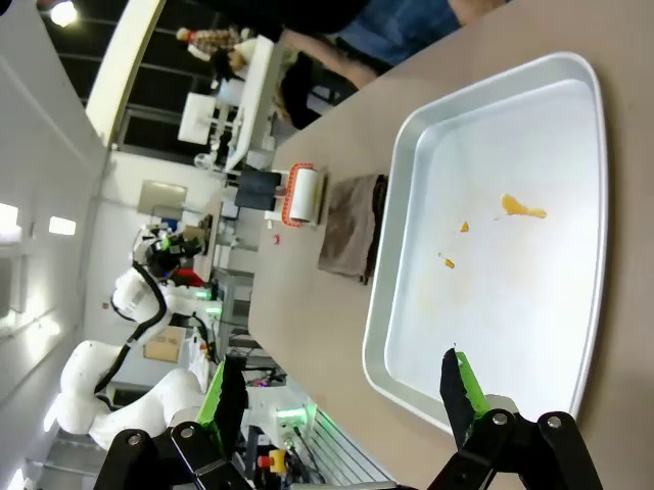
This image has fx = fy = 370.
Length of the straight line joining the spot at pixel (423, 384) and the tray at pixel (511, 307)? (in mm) My estimate is 146 millimeters.
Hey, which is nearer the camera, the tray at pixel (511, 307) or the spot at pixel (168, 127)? Should be the tray at pixel (511, 307).
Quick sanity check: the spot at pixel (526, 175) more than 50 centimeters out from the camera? Nope.
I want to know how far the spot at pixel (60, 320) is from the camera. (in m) 3.866 meters, roughly.
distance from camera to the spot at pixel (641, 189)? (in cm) Roughly 20.5 centimeters from the viewpoint.
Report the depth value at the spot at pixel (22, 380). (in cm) Looks like 262.7 centimeters.
